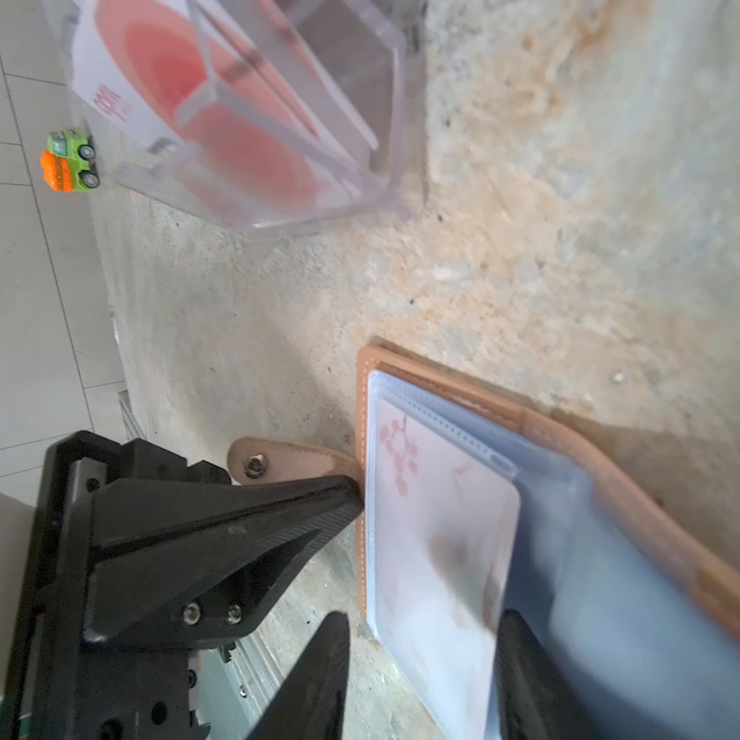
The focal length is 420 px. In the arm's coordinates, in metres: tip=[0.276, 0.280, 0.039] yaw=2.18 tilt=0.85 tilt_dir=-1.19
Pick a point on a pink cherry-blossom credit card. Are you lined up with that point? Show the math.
Pink cherry-blossom credit card: pixel (439, 544)
Spot straight below the gripper: (481, 583)
Error right in the picture ≈ -0.017 m
Error up in the picture ≈ 0.002 m
Picture right, in the arm's axes = (cos(yaw), sin(yaw)) = (cos(2.18), sin(2.18)) = (-0.572, 0.820)
Picture up, in the arm's axes = (-sin(yaw), cos(yaw)) = (-0.820, -0.572)
Move = error right × picture right + error up × picture up = -0.017 × (-0.572, 0.820) + 0.002 × (-0.820, -0.572) = (0.008, -0.015) m
New position = tip + move = (0.276, 0.280) + (0.008, -0.015) = (0.284, 0.265) m
Length of the move = √(0.008² + (-0.015)²) = 0.017 m
Lined up (within 0.02 m)? 0.017 < 0.02, so yes
